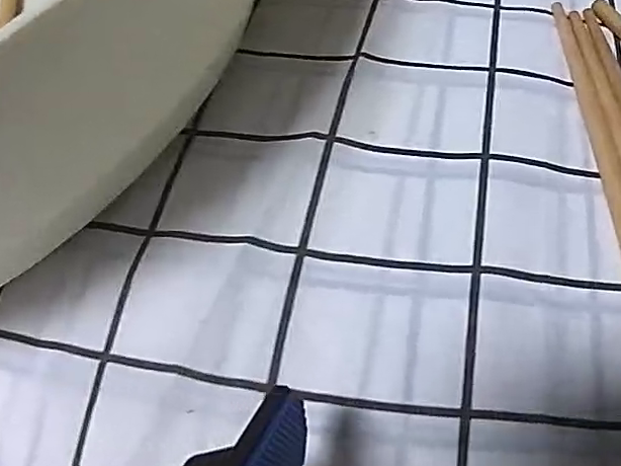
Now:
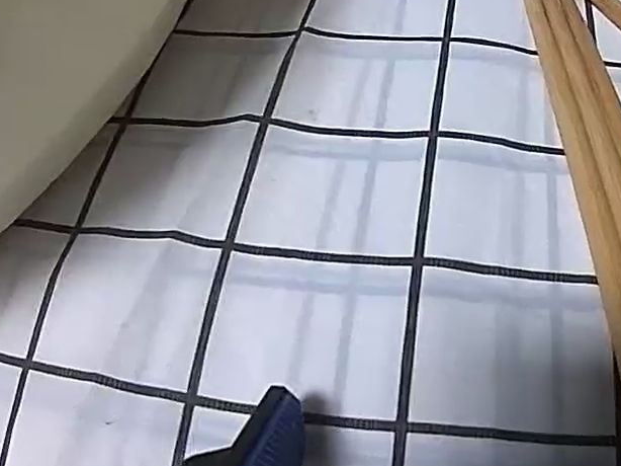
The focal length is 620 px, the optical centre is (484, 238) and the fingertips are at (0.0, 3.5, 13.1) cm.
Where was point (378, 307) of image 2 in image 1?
[442, 309]
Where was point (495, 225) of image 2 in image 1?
[541, 239]
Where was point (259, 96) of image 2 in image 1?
[323, 116]
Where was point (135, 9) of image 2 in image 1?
[208, 33]
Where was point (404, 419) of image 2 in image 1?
[468, 408]
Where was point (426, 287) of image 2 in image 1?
[484, 292]
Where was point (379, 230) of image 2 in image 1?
[440, 241]
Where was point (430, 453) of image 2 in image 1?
[491, 436]
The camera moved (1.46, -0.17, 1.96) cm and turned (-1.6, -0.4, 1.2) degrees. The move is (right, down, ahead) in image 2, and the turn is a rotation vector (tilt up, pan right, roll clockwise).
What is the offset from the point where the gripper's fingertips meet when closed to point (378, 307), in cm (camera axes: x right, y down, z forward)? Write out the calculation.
Same point in image 1: (442, 309)
Lens distortion: small
Without the rotation = (442, 309) rotated by (1.6, 0.4, -1.2) degrees = (448, 292)
Shift in x = 448 − 378 = 70 px
Pixels from centre = 448 − 484 = -36 px
Depth = (focal length × move right − pixels from centre × move ahead) / shift = (620 × 1.46 − (-36) × 1.96) / 70 = (905.2 − (-70.56)) / 70 = 975.76 / 70 = 13.9 cm
Right of the camera = (x − centre x) × depth / focal length = (378 − 484) × 13.9 / 620 = -2.4 cm
Down from the camera = (y − centre y) × depth / focal length = (307 − 238) × 13.9 / 620 = 1.5 cm
From the fingertips = (right, down, depth) − fingertips = (-2.4, 1.5, 13.9) − (0.0, 3.5, 13.1) = (-2.4, -2.0, 0.8) cm
Between the fingers? maybe
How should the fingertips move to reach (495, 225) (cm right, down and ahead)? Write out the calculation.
Same point in image 1: (541, 239)
Lens distortion: small
Without the rotation = (541, 239) rotated by (1.6, 0.4, -1.2) degrees = (545, 220)
Shift in x = 545 − 495 = 50 px
Pixels from centre = 545 − 484 = 61 px
Depth = (focal length × move right − pixels from centre × move ahead) / shift = (620 × 1.46 − 61 × 1.96) / 50 = (905.2 − 119.56) / 50 = 785.64 / 50 = 15.7 cm
Right of the camera = (x − centre x) × depth / focal length = (495 − 484) × 15.7 / 620 = 0.3 cm
Down from the camera = (y − centre y) × depth / focal length = (225 − 238) × 15.7 / 620 = -0.3 cm
From the fingertips = (right, down, depth) − fingertips = (0.3, -0.3, 15.7) − (0.0, 3.5, 13.1) = (0.3, -3.8, 2.6) cm
Between the fingers? no
